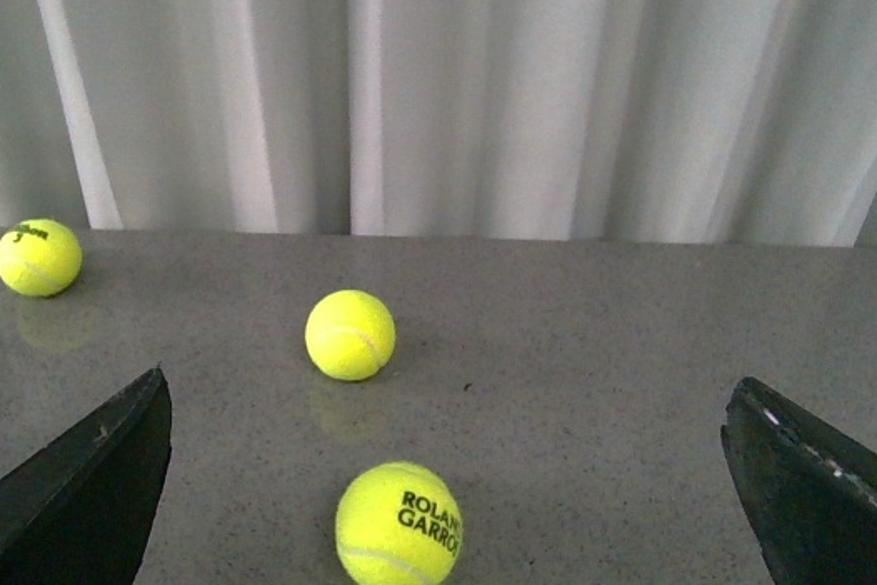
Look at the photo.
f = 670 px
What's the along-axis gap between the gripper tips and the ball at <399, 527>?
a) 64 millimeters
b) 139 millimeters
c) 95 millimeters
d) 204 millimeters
b
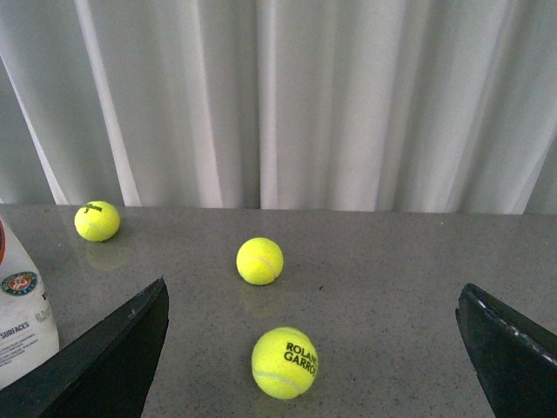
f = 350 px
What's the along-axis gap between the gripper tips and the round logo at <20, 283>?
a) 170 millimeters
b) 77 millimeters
a
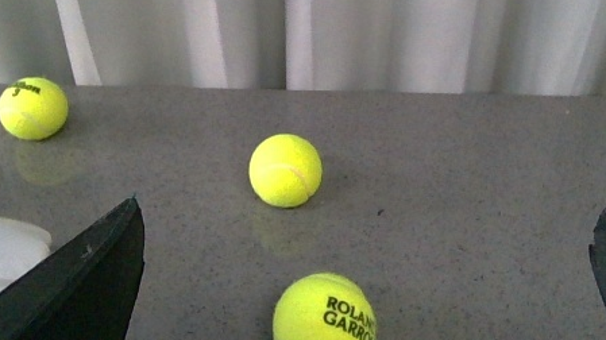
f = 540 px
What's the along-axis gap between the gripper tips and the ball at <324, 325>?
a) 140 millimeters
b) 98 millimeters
a
